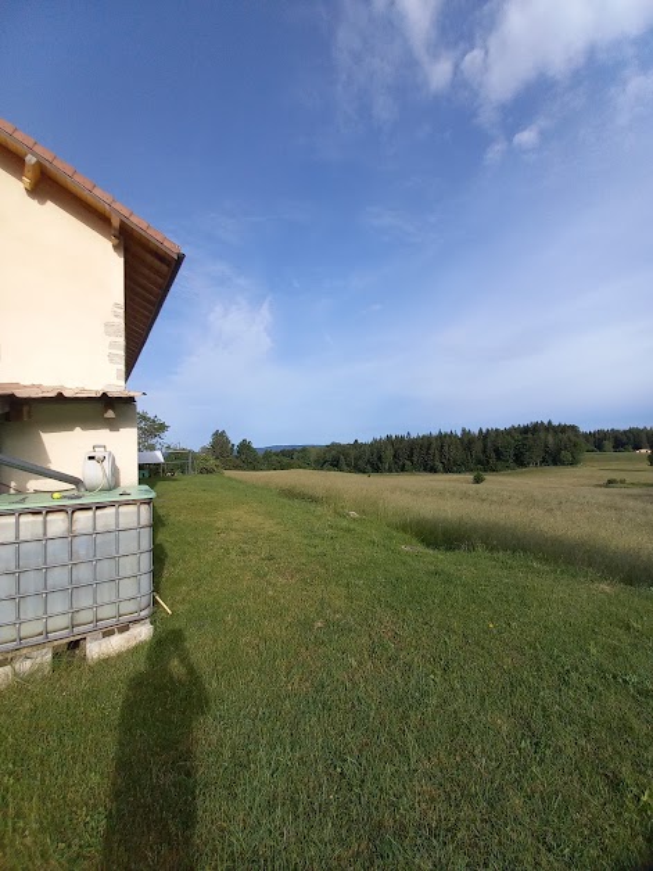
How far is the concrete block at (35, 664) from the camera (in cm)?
355.3
